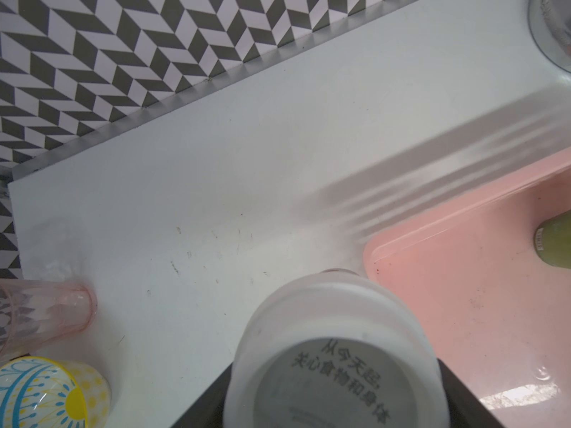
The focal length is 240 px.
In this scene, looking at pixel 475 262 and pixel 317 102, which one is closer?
pixel 475 262

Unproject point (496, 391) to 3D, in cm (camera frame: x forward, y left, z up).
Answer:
(19.9, -20.5, -16.2)

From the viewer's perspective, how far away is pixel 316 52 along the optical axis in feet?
1.038

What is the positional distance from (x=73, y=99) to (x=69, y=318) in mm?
235

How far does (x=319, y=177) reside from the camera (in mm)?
283

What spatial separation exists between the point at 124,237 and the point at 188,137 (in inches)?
5.60

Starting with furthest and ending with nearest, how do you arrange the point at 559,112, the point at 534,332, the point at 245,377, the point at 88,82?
1. the point at 88,82
2. the point at 559,112
3. the point at 534,332
4. the point at 245,377

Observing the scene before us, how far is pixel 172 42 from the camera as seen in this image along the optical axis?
0.292 m

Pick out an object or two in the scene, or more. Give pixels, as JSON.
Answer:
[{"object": "white-lidded yogurt cup", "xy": [332, 329]}]

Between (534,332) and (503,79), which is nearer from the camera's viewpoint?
(534,332)

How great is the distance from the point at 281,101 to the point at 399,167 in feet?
0.550

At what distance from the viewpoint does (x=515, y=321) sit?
0.204 metres

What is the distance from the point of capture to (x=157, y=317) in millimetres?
299

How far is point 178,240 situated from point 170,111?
16.7cm

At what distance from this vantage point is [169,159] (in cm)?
33.9

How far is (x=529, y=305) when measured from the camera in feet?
0.665

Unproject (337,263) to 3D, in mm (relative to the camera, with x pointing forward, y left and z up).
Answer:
(259, -60, -52)

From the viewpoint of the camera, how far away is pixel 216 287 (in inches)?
11.35
